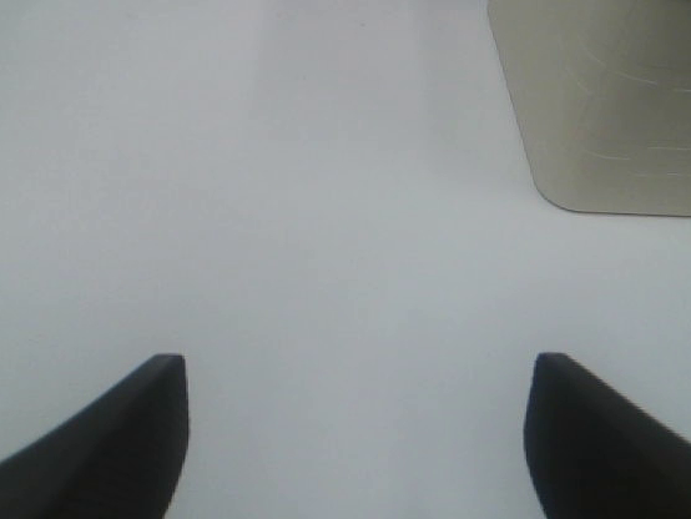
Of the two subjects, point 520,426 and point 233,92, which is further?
point 233,92

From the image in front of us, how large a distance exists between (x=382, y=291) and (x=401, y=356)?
49 millimetres

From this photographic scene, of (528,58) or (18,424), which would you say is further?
(528,58)

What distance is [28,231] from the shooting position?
16.88 inches

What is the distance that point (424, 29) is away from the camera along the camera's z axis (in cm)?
60.9

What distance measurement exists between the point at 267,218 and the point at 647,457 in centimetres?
38.0

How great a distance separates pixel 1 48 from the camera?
549 millimetres

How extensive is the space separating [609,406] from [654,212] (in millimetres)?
416

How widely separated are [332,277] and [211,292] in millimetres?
79

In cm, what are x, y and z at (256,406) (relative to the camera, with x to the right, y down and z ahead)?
(-5.1, 8.4, 36.1)

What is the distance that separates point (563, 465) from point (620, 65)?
0.322 m

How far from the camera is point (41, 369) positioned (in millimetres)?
367

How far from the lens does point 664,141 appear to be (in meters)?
0.401

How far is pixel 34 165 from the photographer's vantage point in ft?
1.531

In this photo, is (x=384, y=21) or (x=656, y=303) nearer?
(x=656, y=303)

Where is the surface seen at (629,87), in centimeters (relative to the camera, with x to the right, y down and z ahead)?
(17.0, -10.3, 37.1)

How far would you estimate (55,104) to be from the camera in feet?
1.668

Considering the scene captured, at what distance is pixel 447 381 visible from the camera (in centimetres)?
37.6

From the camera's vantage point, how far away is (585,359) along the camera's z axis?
0.389 metres

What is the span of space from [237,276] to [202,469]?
0.126 meters

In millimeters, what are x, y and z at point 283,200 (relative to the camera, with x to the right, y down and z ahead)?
(-45, -44, 458)
